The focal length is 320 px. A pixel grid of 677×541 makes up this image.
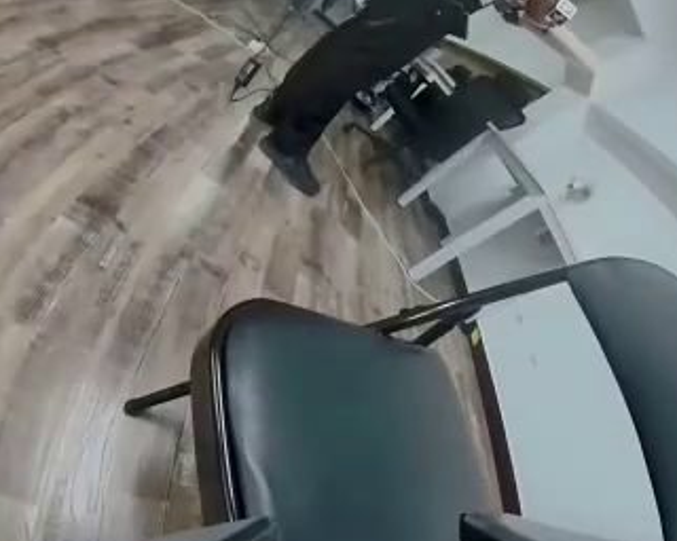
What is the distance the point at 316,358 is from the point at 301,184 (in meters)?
1.184

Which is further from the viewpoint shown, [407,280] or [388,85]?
[388,85]

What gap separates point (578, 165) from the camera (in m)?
1.915

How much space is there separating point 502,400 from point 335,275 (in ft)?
3.626

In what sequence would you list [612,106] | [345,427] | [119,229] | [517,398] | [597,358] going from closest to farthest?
[345,427]
[119,229]
[597,358]
[517,398]
[612,106]

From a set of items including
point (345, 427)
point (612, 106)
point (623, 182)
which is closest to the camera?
point (345, 427)

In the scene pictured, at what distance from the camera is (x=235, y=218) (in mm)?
992

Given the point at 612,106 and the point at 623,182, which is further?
the point at 612,106

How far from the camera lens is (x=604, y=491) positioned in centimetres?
82.0

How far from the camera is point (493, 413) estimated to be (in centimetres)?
142.8

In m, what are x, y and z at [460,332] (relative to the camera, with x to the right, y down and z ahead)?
(0.724, 0.350, 1.795)

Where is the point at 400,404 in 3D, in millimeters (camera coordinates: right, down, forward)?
(67, 142, 316)

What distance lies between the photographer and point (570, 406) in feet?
3.775

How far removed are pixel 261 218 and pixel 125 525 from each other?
0.915 meters

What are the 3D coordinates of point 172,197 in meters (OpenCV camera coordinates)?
(-0.450, -0.215, 0.865)

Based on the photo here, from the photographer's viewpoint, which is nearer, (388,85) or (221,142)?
(221,142)

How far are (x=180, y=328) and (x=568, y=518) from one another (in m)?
1.578

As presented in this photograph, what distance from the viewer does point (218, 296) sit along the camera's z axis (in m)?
0.776

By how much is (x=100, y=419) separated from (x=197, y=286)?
0.377 metres

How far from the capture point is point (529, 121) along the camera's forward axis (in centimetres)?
232.6

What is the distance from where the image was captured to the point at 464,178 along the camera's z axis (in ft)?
8.458

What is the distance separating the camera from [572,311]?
1419mm

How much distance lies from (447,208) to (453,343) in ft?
4.766
